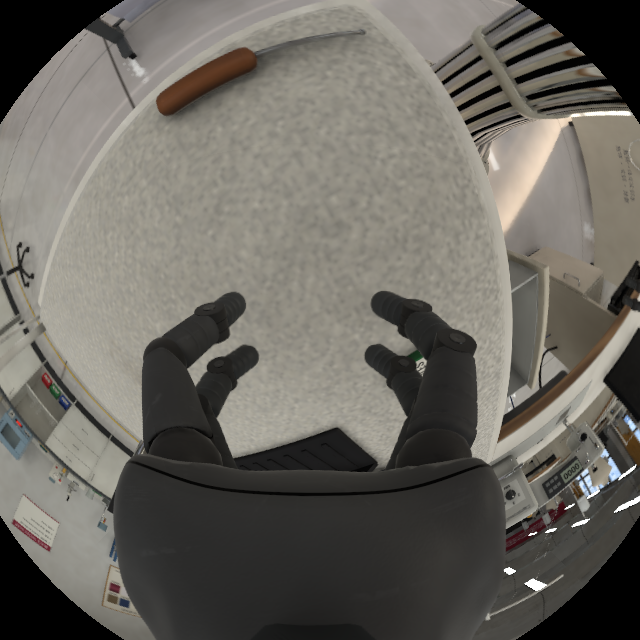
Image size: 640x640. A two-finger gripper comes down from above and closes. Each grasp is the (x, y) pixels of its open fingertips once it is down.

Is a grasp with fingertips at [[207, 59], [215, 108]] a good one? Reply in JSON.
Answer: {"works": true}

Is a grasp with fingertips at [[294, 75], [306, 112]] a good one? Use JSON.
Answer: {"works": false, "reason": "misses"}

